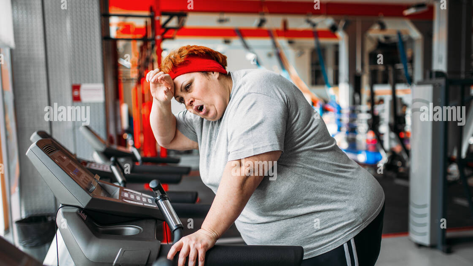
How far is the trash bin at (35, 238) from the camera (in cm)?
288.7
